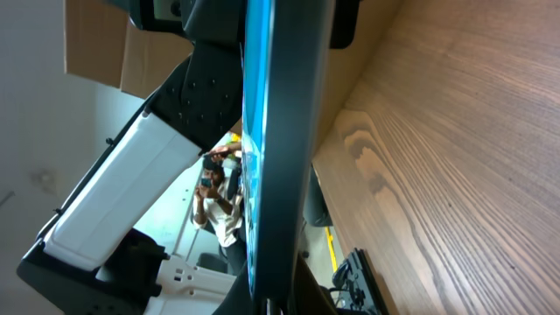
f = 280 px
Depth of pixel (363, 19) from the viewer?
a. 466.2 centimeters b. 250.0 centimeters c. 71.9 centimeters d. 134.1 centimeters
c
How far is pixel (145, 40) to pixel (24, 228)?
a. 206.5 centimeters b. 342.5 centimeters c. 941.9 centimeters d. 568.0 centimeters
b
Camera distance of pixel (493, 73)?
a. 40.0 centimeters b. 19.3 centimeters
a
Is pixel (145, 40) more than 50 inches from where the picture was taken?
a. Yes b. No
b
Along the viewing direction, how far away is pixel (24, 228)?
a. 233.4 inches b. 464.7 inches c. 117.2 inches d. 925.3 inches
c
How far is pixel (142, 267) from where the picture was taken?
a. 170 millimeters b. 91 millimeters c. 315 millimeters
c
